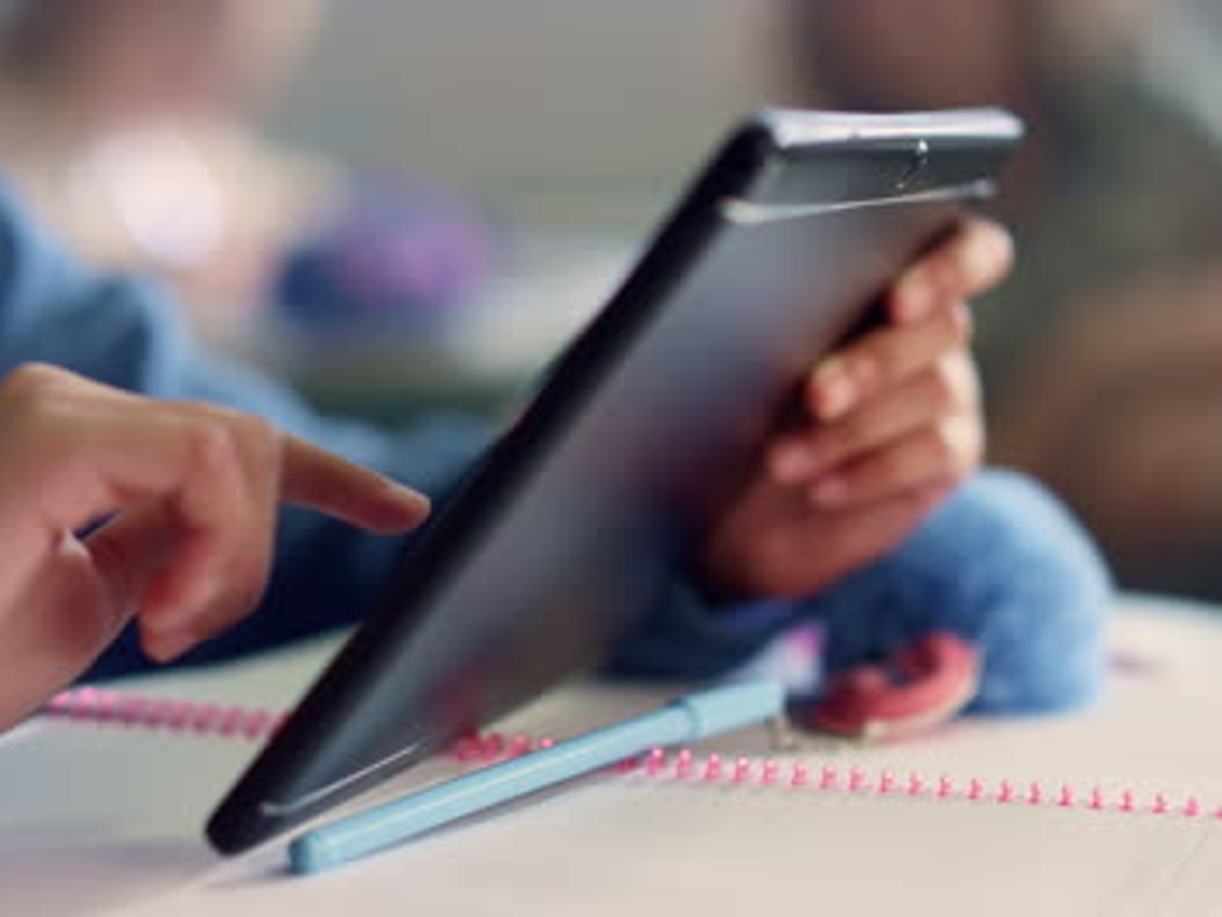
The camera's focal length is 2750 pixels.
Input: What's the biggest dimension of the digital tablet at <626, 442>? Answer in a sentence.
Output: That's around 0.190 metres.
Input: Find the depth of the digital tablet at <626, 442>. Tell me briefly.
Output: About 0.512 metres from the camera.
